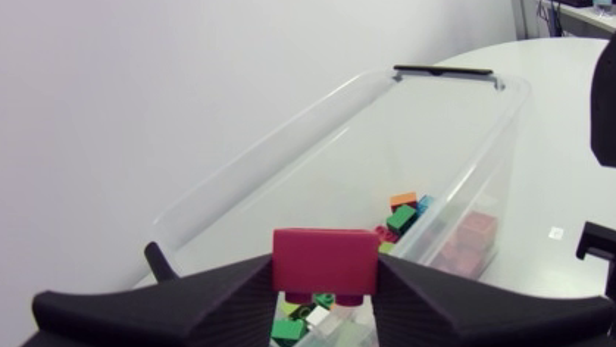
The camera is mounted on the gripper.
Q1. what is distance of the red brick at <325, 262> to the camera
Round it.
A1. Looks like 10 cm.

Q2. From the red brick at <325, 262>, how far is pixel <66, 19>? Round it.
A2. About 48 cm, straight-line.

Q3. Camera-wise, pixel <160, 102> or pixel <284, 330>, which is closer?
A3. Pixel <284, 330> sits closer.

